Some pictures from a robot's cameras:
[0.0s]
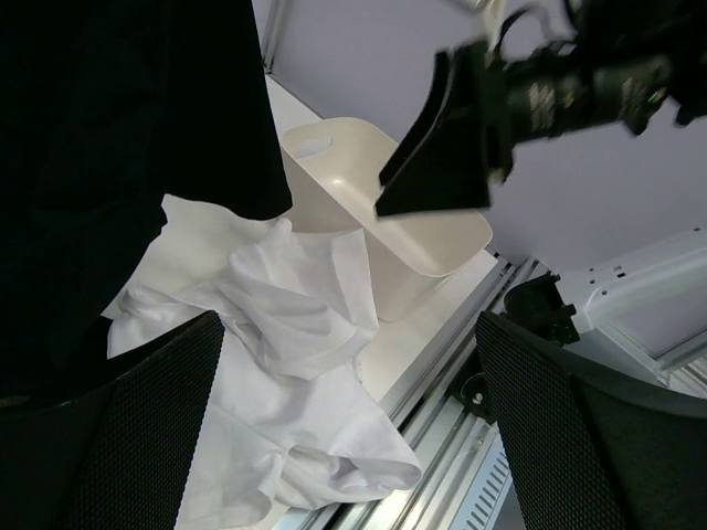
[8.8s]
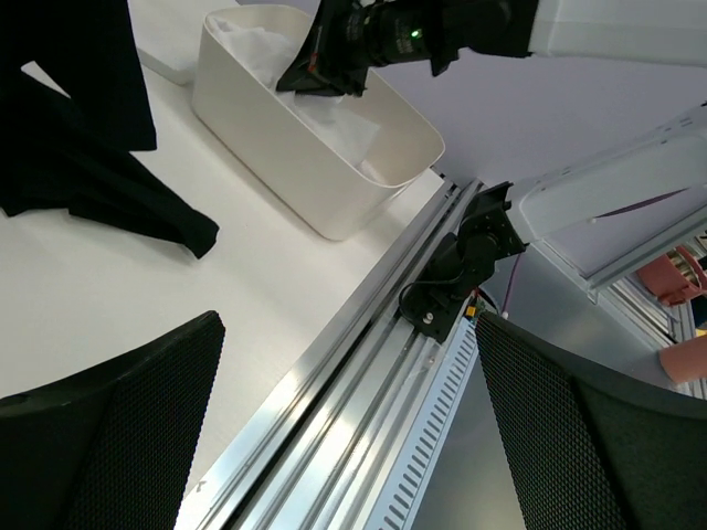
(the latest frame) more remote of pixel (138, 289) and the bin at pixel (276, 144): the bin at pixel (276, 144)
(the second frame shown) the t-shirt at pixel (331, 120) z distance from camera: 0.53 m
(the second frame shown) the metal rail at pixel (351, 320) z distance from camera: 0.49 m
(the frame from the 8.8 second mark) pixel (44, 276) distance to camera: 0.35 m
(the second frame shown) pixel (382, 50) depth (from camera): 0.42 m
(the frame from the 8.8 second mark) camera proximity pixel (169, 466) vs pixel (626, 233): pixel (169, 466)
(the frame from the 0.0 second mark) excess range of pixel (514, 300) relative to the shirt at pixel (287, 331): 0.11 m
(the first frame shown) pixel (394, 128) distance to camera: 0.90 m
